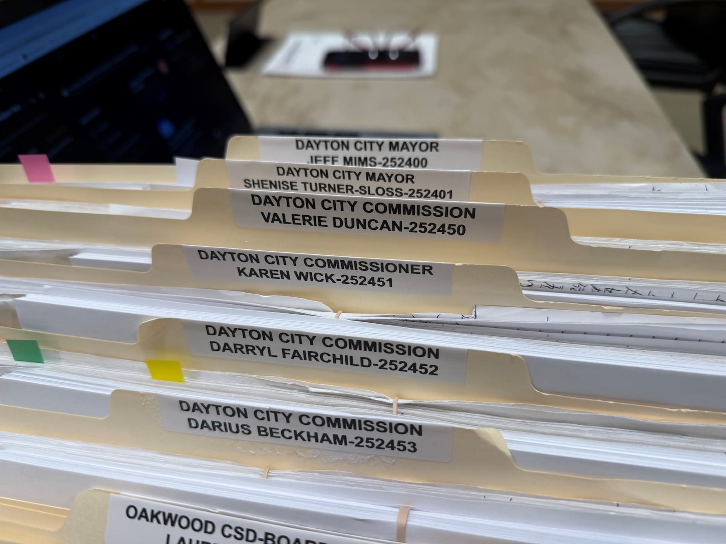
What's the depth of the spot at column 601, row 85 in this frame (inches)? Write numbers in words.
=> Thirty inches.
Which is the far one, the spot at column 322, row 95 or the blurred document on desk near column 321, row 43?
=> The blurred document on desk near column 321, row 43.
Calculate the distance from the spot at column 375, row 348 to the blurred document on desk near column 321, row 43. (in inches) Write numbers in words.
=> Twenty-nine inches.
Guess how far the spot at column 537, row 258 is from the lens. (in inches) Write numbers in words.
=> Twelve inches.
I'm checking: the spot at column 375, row 348 further than 7.5 inches from the camera? Answer yes or no.
=> Yes.
dist the spot at column 601, row 85 to the spot at column 537, row 258 (inches)? Write numbers in words.
=> Twenty-two inches.
